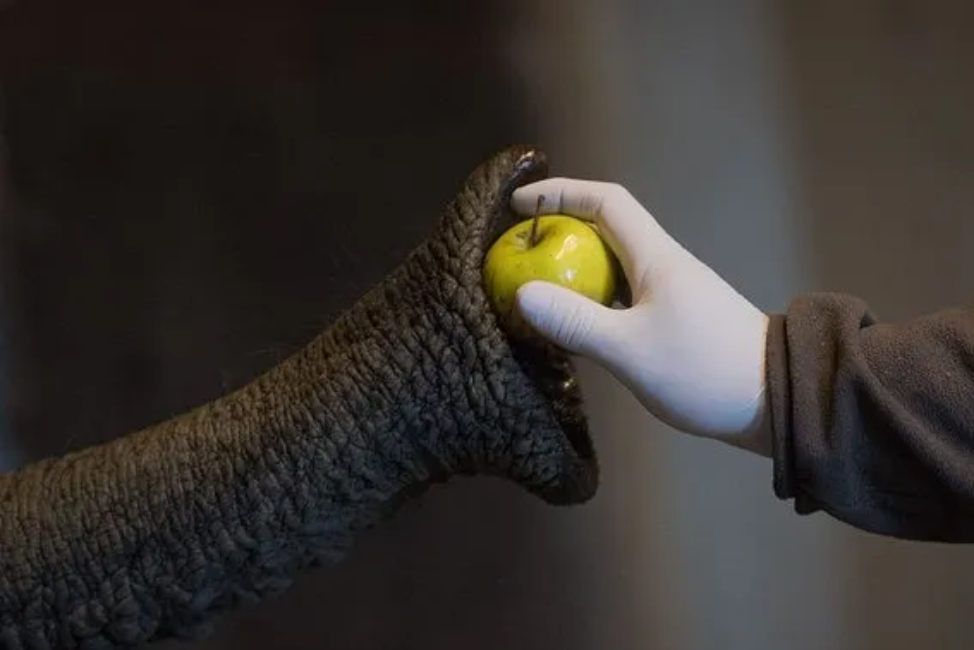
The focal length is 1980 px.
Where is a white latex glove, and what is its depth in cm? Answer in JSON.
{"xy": [660, 322], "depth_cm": 102.2}
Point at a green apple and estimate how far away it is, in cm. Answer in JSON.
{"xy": [548, 263], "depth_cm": 104.1}
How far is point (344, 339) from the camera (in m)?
1.089
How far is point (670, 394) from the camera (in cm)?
102.4
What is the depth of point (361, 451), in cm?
106.6
